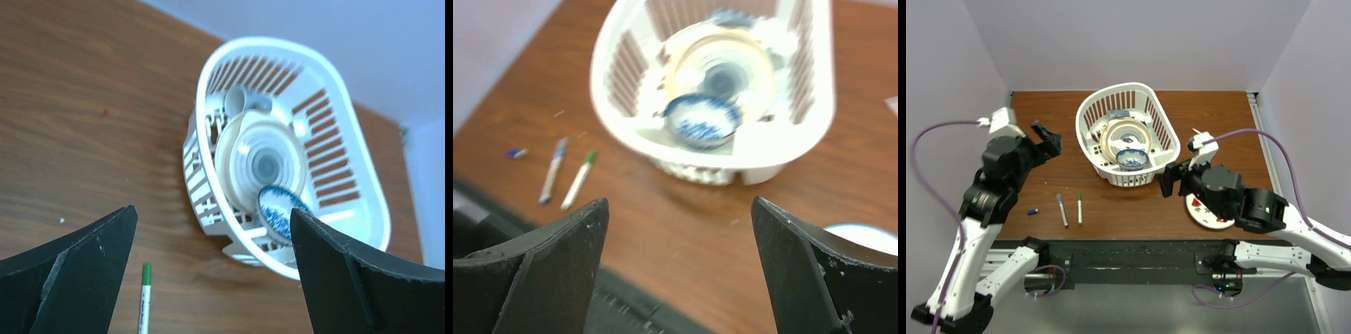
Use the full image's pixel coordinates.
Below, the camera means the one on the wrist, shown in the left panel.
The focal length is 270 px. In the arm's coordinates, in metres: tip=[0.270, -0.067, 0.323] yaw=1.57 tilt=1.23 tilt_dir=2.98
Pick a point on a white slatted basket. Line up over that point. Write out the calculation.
White slatted basket: at (362, 181)
Going straight down, the gripper lands at: (134, 250)
Offset right in the picture ≈ 0.374 m
Offset up in the picture ≈ 0.123 m
Picture right, in the arm's axes = (cos(yaw), sin(yaw)) = (cos(1.57), sin(1.57)) = (0.001, 1.000)
Picture up, in the arm's axes = (-sin(yaw), cos(yaw)) = (-1.000, 0.001)
Move = offset right * picture right + offset up * picture up = 0.374 * (0.001, 1.000) + 0.123 * (-1.000, 0.001) = (-0.123, 0.374) m
Target = tip + move = (0.270, -0.067) + (-0.123, 0.374) = (0.147, 0.307) m
Length of the move = sqrt((-0.123)^2 + 0.374^2) = 0.394 m
Lined up before moving (within 0.02 m)? 0.394 >= 0.02, so no
